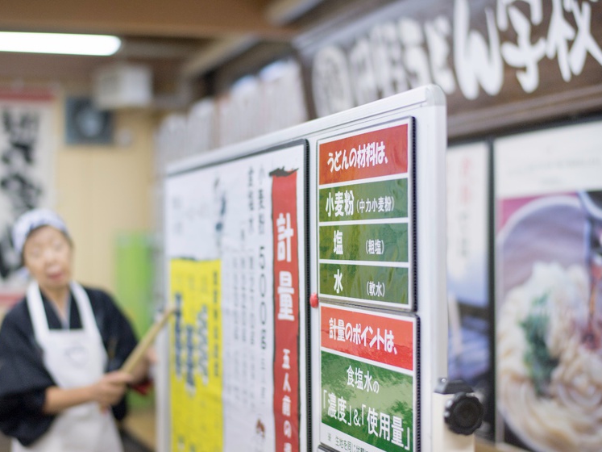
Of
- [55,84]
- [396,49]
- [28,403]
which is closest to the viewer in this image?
[28,403]

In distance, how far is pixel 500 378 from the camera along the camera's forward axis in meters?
3.29

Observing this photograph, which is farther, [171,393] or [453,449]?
[171,393]

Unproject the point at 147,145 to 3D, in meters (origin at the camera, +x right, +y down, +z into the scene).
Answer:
(-1.63, -0.85, 7.81)

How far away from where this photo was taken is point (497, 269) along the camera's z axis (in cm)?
331

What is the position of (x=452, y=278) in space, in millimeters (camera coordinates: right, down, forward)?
(740, 258, 3606)

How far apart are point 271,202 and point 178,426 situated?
4.09 feet

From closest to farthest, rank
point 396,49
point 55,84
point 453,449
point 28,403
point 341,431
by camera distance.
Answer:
point 453,449, point 341,431, point 28,403, point 396,49, point 55,84

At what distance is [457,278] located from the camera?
3.56 meters

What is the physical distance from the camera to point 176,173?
3.08m

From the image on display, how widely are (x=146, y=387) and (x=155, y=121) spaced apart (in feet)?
17.0

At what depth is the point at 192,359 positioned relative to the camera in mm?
2827

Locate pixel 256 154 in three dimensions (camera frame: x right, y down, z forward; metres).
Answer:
(-0.14, -0.23, 2.33)

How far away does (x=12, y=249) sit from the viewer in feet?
23.8

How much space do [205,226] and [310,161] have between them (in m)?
0.80

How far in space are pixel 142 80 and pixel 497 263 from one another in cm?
472

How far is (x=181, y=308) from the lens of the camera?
116 inches

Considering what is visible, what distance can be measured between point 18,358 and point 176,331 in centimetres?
60

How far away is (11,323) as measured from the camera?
2.83m

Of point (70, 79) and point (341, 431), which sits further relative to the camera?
point (70, 79)

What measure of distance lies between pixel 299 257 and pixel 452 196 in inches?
67.8

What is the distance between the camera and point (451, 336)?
3.61 meters

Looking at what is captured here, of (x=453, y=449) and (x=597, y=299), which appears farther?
(x=597, y=299)
